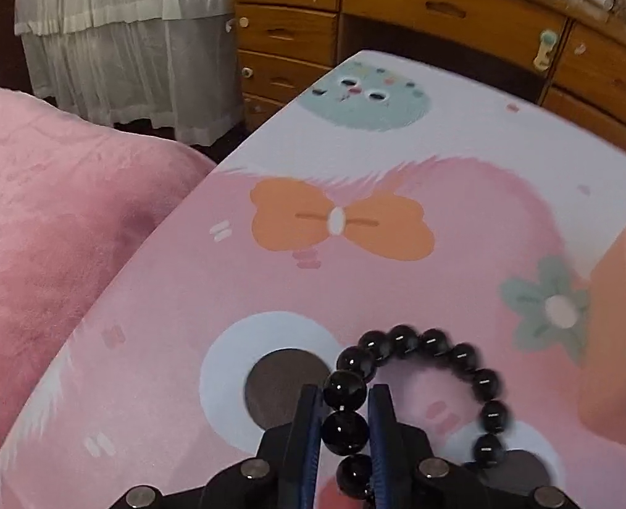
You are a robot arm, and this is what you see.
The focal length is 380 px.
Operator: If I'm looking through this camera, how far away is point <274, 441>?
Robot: ~8.3cm.
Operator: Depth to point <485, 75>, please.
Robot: ~71.8cm.
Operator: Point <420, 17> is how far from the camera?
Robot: ~70.0cm.
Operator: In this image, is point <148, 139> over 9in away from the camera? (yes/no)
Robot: Yes.
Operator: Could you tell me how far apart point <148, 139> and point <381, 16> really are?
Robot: ~59.4cm.
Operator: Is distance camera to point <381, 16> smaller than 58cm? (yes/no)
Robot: No.
